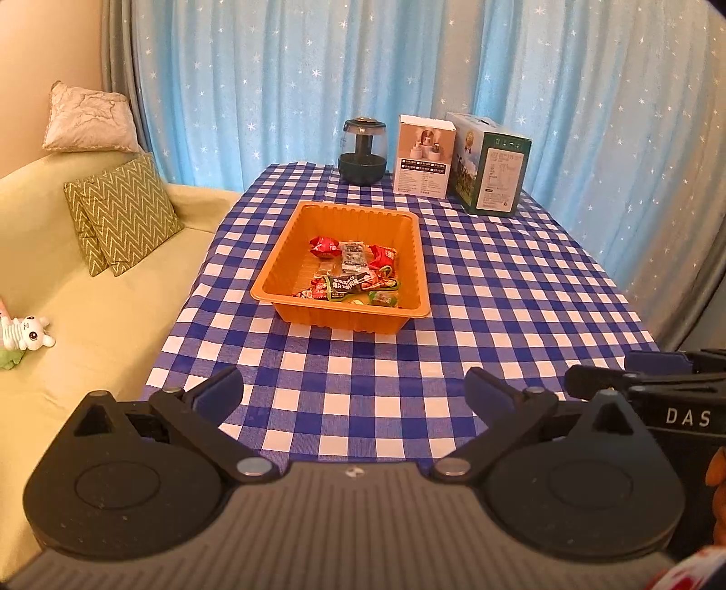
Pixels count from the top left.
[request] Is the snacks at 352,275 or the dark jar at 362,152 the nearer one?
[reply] snacks
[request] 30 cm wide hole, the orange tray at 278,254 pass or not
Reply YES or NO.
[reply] YES
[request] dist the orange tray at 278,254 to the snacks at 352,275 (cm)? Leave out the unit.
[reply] 12.1
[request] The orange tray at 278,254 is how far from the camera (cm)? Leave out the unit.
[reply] 46.0
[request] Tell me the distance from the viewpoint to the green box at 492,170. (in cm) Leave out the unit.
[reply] 68.2
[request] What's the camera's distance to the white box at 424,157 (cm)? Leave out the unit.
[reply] 75.2
